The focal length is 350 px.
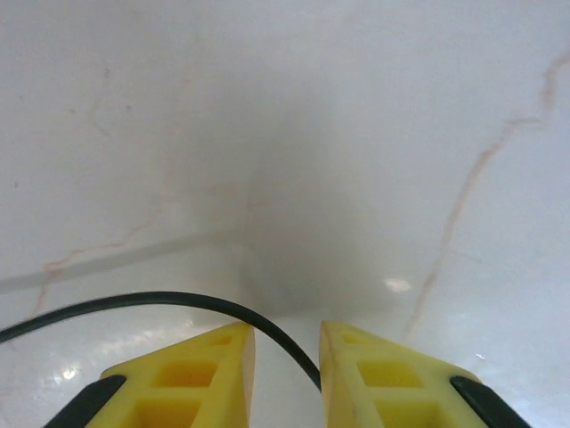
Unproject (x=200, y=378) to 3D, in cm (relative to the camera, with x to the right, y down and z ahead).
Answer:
(-1.7, 3.5, 7.4)

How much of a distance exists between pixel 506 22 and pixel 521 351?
0.09 meters

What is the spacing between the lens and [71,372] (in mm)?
105

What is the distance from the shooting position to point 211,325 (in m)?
0.10

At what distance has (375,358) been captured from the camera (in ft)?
0.23

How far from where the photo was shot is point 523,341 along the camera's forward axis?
0.347 ft

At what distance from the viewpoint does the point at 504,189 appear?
93 mm

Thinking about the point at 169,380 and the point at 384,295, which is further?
the point at 384,295

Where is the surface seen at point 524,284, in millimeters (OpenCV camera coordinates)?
(70, 21, 101)

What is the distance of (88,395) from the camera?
0.192ft

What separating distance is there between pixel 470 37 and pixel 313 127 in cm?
4.3

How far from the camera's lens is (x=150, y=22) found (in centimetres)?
8.0

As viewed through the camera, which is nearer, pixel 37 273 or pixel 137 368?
pixel 137 368

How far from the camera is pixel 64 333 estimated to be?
0.10m

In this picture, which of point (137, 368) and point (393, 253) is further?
point (393, 253)

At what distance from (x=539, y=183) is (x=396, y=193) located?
0.04 meters

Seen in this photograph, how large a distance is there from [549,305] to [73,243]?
13.7cm

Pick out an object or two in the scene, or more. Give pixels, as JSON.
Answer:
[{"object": "black cable", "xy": [160, 300]}]
